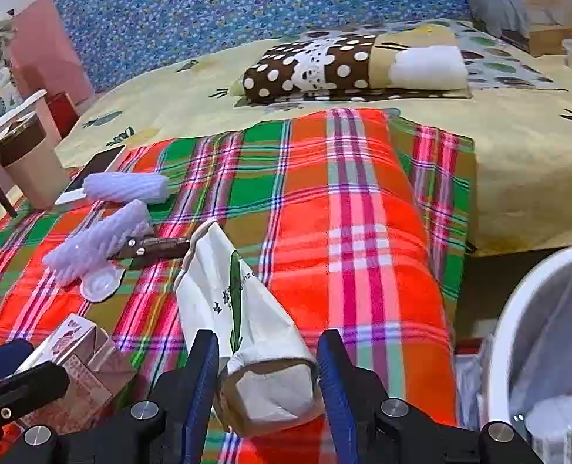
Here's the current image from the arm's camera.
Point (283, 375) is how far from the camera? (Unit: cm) 11.1 cm.
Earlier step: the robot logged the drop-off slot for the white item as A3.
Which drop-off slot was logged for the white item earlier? The logged drop-off slot was A3.
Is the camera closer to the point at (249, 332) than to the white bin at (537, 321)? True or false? True
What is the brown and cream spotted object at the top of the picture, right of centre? A patterned pillow or cushion
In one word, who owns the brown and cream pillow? Unknown
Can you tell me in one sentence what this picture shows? A gripper with dark fingers is reaching toward a white item on a bright plaid cloth, with other small items lying to the left and a patterned pillow in the background.
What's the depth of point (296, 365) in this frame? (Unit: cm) That's 11.1 cm.
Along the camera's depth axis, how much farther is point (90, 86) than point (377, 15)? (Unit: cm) by 19.7 cm
